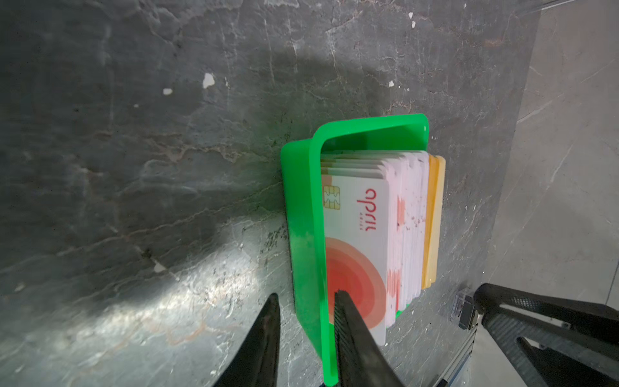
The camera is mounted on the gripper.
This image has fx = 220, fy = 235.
Direction to move the gripper sideways, toward the cards at pixel (362,214): right.
The tray at pixel (301,218) is offset from the cards at pixel (362,214), in the camera's directions, by 2.8 cm left, 0.2 cm down and 0.5 cm forward.
